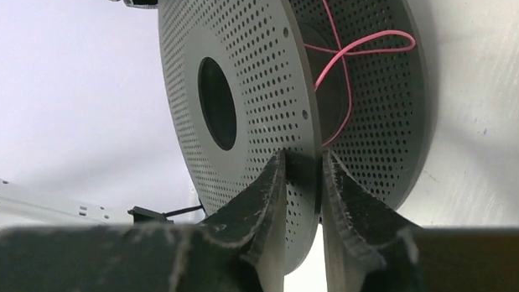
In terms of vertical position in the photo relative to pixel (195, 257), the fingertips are further up.
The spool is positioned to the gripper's left.
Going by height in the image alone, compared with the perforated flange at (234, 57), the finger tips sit lower.
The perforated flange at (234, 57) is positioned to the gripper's left.
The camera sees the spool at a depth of 15.9 cm.
